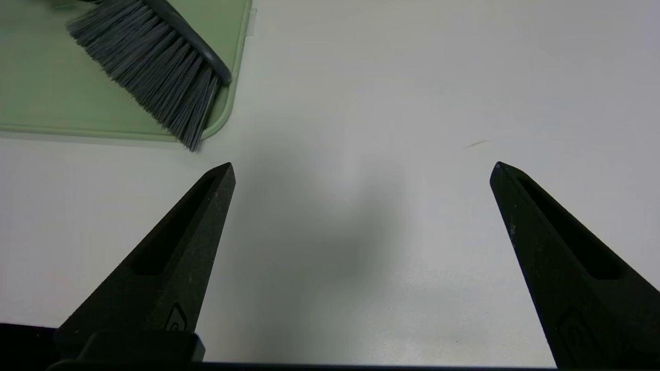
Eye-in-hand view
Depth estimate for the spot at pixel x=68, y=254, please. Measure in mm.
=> approximately 251 mm
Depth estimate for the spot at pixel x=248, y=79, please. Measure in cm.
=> approximately 28.6 cm
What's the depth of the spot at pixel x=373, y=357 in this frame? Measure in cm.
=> approximately 22.8 cm
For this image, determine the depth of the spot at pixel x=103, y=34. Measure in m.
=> approximately 0.246 m
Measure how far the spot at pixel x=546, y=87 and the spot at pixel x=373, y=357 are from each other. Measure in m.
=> approximately 0.254 m
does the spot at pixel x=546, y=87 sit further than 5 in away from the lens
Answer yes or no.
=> yes
